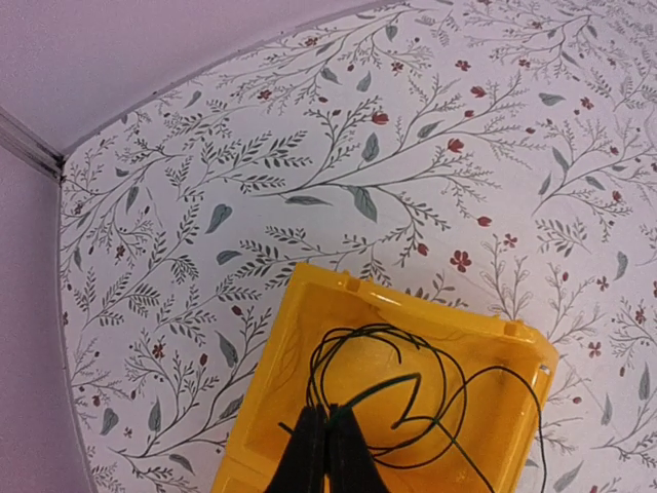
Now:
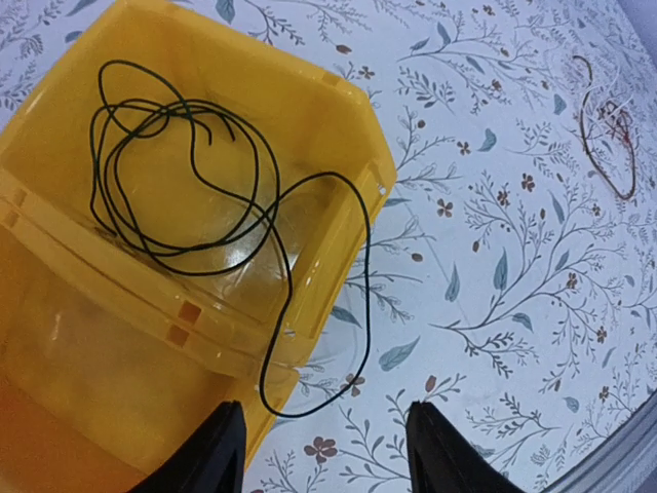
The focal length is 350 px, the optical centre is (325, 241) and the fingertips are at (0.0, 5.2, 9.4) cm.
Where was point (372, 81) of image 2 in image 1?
[517, 249]
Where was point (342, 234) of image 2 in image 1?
[524, 429]
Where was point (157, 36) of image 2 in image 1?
[342, 302]
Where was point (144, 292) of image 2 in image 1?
out of view
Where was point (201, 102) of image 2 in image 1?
[384, 328]
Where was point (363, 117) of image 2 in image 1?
[535, 345]
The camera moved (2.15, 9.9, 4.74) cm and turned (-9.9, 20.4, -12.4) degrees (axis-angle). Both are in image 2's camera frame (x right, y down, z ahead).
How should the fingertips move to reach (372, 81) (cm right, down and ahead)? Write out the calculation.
In image 1: (517, 249)
Lens distortion: too large to triangulate
Depth by eye ≈ 23.8 cm
Right of the camera ≈ 3.5 cm
Down from the camera ≈ -11.8 cm
From the fingertips = (right, down, depth) - fingertips = (3.5, -11.8, 23.8) - (0.0, 5.2, 9.4) = (3.5, -17.0, 14.4) cm
Between the fingers? no
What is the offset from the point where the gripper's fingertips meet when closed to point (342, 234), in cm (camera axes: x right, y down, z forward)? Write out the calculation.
In image 1: (524, 429)
Lens distortion: too large to triangulate
Depth by eye ≈ 16.9 cm
Right of the camera = (x - centre x) × depth / focal length = (342 - 325) × 16.9 / 350 = 0.8 cm
Down from the camera = (y - centre y) × depth / focal length = (234 - 241) × 16.9 / 350 = -0.3 cm
From the fingertips = (right, down, depth) - fingertips = (0.8, -0.3, 16.9) - (0.0, 5.2, 9.4) = (0.8, -5.5, 7.5) cm
Between the fingers? no
